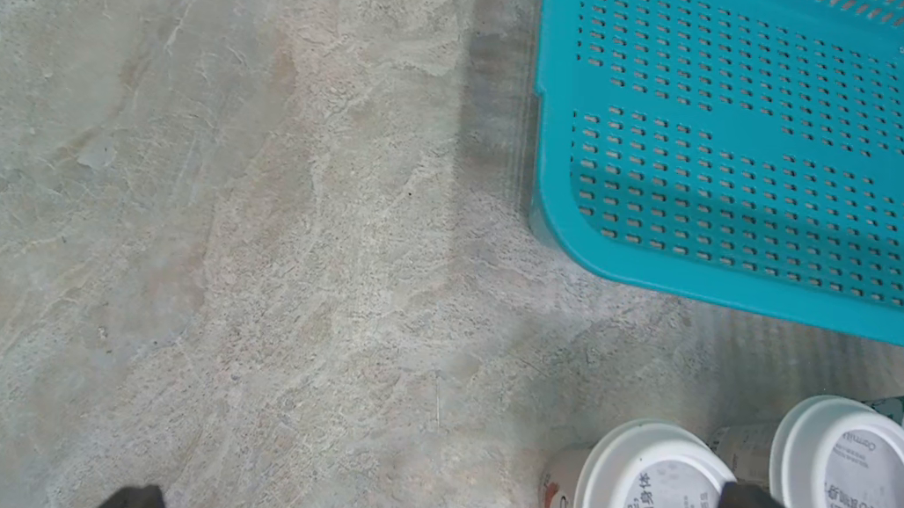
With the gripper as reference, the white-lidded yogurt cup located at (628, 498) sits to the right.
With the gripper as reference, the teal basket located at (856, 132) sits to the right.
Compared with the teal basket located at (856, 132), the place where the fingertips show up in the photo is lower.
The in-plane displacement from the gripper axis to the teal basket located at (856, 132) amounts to 0.271 metres right and 0.068 metres down.
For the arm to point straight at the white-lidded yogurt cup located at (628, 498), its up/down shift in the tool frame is 0.118 metres down.
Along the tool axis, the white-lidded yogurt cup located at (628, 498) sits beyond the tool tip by 0.084 metres.
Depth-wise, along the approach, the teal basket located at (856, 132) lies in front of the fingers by 0.294 metres.
